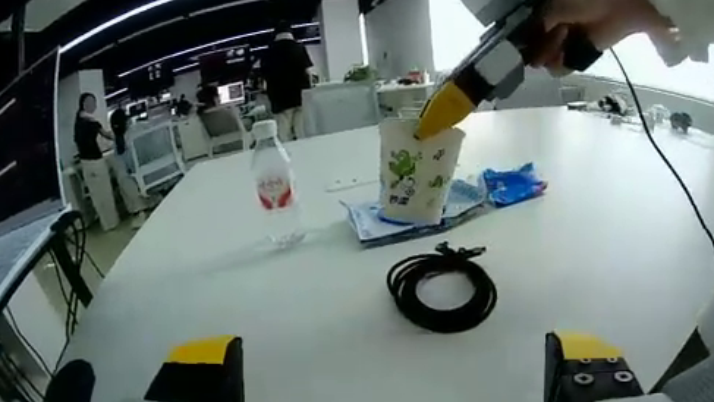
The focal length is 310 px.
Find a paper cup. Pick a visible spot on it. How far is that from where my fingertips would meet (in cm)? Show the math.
Where the fingertips would meet: at (387, 321), depth ≈ 12.4 cm
Paper cup: at (418, 167), depth ≈ 23.8 cm
Forward = object depth − fingertip depth = 23.8 − 12.4 = 11.4 cm
Right of the fingertips ≈ 2.2 cm
Down from the fingertips ≈ -7.7 cm
Distance = √(forward² + right² + down²) = √(11.4² + 2.2² + (-7.7)²) = 13.9 cm
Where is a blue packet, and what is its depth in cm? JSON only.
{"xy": [509, 187], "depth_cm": 51.8}
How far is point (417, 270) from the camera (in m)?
0.333
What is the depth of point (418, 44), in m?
4.793
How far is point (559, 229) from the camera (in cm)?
39.3
